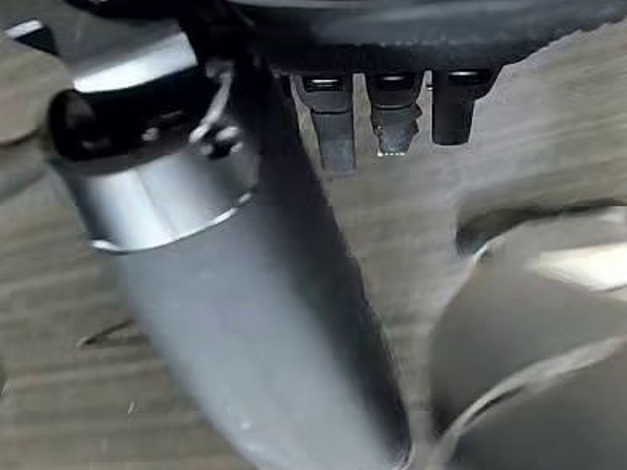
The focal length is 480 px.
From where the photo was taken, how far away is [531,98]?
22.49 inches

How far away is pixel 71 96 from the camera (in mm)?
64

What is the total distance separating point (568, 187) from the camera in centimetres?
56.7

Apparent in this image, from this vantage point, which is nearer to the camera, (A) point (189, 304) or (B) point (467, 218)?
(A) point (189, 304)

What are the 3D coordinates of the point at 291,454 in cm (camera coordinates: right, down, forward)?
(-0.4, 4.0, 9.2)

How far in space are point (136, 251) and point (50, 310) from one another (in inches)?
34.27

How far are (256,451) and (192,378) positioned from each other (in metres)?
0.02

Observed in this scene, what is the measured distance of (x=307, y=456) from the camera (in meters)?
0.09

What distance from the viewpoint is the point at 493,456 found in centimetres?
10.9

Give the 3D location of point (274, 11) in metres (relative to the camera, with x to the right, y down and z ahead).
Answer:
(-0.005, -0.028, 0.058)

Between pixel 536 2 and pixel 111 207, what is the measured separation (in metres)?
0.06

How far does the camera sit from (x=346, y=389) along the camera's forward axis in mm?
89

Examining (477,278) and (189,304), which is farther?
(477,278)

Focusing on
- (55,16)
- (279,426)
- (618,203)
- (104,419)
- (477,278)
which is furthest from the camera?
(104,419)

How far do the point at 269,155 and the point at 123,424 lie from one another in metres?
0.85

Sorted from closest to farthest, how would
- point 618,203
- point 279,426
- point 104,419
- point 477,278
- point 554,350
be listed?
point 279,426, point 554,350, point 477,278, point 618,203, point 104,419

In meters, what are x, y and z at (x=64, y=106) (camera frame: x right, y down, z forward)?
(-0.033, -0.017, 0.063)

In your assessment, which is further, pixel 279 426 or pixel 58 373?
pixel 58 373

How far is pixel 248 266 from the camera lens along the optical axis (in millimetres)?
68

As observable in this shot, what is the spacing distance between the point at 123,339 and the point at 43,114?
389 millimetres

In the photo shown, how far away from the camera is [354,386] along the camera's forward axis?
90 millimetres

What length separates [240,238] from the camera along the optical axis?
0.07 meters

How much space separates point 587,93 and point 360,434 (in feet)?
1.95
